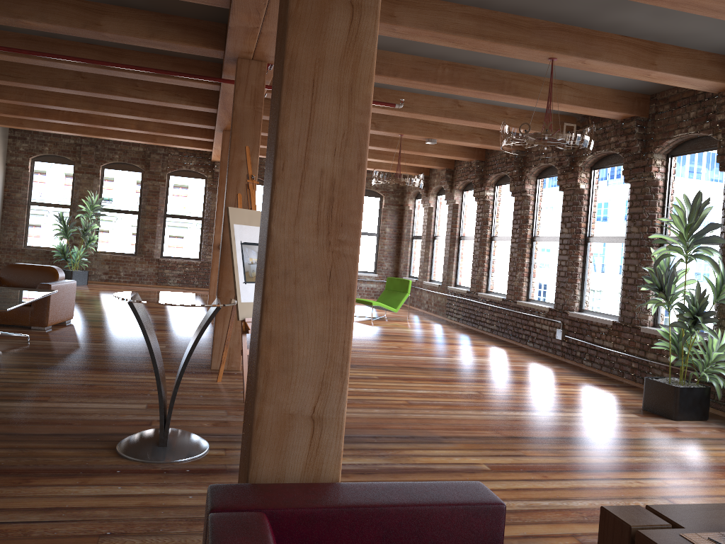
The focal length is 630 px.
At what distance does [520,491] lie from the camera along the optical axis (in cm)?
359

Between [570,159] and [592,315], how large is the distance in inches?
86.2

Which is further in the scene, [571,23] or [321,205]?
[571,23]

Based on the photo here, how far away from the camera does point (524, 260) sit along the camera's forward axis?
398 inches

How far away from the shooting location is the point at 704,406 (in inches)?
226

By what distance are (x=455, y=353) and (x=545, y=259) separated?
2.33 m

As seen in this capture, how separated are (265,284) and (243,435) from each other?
0.58m

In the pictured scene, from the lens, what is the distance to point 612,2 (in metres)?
4.90

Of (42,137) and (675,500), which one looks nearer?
(675,500)

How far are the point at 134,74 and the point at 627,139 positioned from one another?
19.3ft

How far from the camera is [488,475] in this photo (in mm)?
3812

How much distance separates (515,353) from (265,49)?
559cm

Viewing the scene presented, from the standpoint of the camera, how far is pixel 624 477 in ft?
13.1

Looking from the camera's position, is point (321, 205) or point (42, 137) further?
point (42, 137)

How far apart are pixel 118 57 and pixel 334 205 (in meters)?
6.33

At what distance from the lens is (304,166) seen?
75.5 inches

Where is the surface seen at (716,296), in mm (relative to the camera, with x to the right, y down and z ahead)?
(3205, 484, 5684)

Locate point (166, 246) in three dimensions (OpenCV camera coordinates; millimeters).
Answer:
(-4688, 92, 15019)

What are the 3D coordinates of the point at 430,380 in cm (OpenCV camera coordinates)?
(71, 143, 653)

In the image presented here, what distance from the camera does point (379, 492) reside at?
1.85m

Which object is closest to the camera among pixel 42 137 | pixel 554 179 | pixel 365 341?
pixel 365 341

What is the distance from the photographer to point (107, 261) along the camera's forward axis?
1455cm

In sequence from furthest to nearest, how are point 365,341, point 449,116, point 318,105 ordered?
1. point 365,341
2. point 449,116
3. point 318,105
